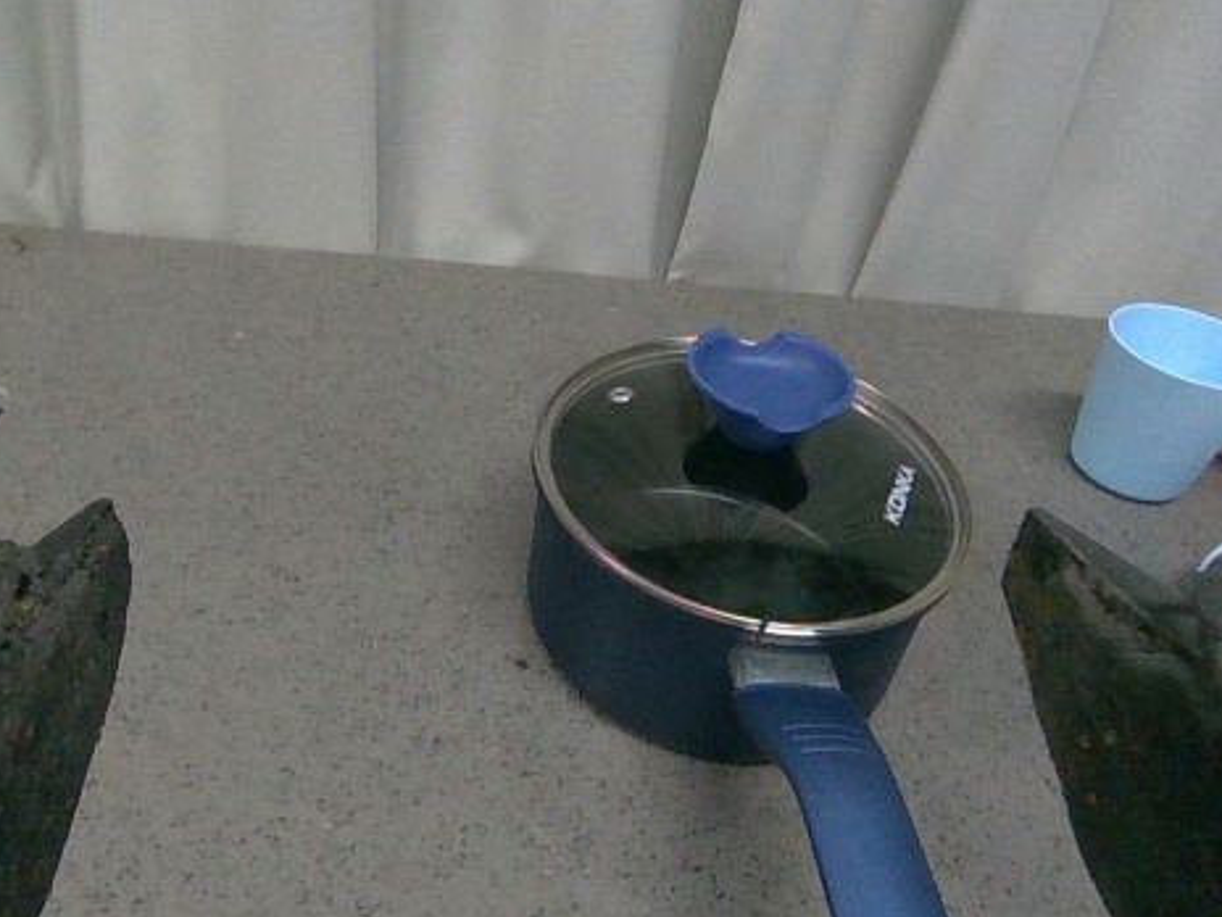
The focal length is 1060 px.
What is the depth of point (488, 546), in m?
0.499
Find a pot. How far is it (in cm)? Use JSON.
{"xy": [654, 588], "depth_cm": 36.5}
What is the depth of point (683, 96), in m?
0.653
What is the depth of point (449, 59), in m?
0.657
